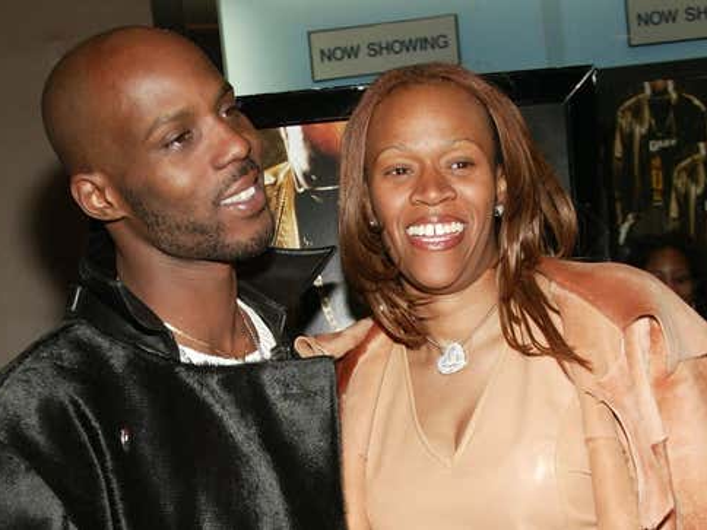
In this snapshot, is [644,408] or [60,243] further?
[60,243]

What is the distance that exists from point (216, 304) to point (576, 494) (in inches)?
31.4

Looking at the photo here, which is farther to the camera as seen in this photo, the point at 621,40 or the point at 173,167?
the point at 621,40

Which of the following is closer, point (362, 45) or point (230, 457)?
point (230, 457)

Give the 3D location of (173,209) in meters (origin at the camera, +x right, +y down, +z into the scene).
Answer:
(-0.34, -0.11, 1.89)

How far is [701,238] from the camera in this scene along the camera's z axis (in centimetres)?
263

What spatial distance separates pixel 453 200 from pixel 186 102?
54 cm

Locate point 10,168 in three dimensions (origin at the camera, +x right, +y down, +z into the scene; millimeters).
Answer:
(-1254, -353, 3624)

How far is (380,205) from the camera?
1868mm

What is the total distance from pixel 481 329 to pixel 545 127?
0.65 meters

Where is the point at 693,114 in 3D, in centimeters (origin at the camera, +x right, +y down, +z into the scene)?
(91, -40, 264)

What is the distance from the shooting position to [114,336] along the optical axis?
5.97ft

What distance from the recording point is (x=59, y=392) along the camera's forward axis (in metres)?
1.68

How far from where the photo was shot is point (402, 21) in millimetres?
3026

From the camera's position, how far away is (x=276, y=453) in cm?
184

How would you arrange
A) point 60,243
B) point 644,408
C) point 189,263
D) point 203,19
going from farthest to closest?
1. point 60,243
2. point 203,19
3. point 189,263
4. point 644,408

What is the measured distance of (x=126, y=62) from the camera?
1.87 m

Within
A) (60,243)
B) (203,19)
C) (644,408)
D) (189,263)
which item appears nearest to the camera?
(644,408)

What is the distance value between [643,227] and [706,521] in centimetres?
115

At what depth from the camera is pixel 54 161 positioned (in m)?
3.63

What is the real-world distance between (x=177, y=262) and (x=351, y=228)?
355mm

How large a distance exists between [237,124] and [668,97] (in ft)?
4.06

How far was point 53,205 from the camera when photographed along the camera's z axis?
3.65m
